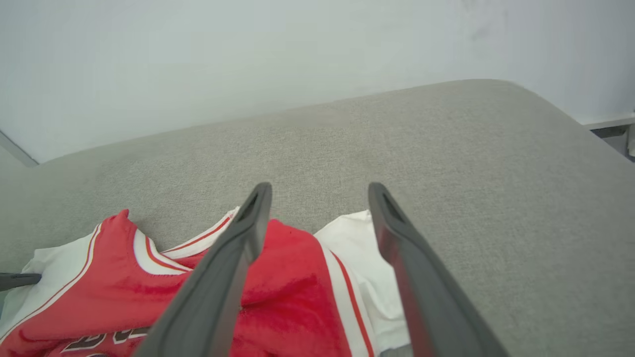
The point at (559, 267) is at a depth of 7 in.
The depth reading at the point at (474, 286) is 7 in.
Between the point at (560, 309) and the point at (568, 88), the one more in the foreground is the point at (560, 309).
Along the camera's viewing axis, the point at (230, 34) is 21 in out.
